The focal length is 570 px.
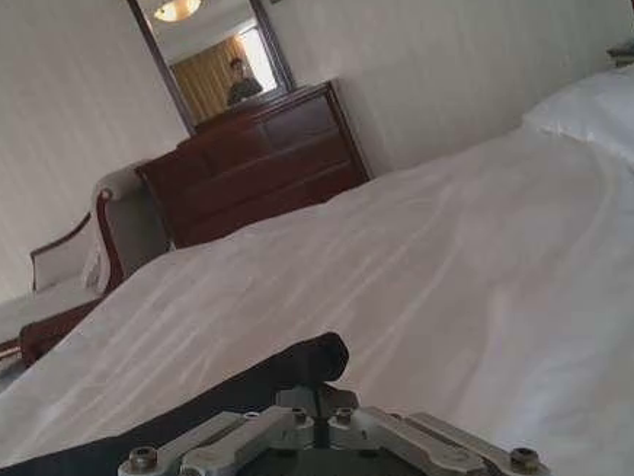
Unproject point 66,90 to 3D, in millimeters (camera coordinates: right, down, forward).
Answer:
(-1568, -918, 3513)

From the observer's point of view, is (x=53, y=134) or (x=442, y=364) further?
(x=53, y=134)

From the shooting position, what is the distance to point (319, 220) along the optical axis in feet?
4.157

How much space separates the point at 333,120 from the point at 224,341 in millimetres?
2277

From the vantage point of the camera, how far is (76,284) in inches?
132.90

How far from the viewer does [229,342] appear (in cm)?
81.7

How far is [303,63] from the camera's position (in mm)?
3361

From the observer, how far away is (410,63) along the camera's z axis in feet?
10.883

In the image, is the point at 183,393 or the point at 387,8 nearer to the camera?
the point at 183,393

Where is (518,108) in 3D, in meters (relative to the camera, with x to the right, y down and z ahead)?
(1.140, -0.731, 3.333)

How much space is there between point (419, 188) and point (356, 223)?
7.37 inches

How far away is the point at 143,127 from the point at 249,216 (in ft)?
3.276

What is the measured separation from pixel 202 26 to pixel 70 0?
2.700 ft

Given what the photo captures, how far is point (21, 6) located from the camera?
133.25 inches

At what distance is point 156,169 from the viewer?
10.242ft

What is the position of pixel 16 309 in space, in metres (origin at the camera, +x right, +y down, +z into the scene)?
(-1.914, 0.454, 3.492)

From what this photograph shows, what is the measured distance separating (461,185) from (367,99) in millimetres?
2409

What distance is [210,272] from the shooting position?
1234 mm

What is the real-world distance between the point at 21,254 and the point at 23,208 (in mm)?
334

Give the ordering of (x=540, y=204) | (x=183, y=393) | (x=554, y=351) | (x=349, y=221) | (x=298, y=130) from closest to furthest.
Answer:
(x=554, y=351), (x=183, y=393), (x=540, y=204), (x=349, y=221), (x=298, y=130)

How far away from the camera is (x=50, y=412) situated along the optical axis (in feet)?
2.794

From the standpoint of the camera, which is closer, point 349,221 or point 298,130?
point 349,221

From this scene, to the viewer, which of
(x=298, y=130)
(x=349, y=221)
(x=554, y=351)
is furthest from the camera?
(x=298, y=130)
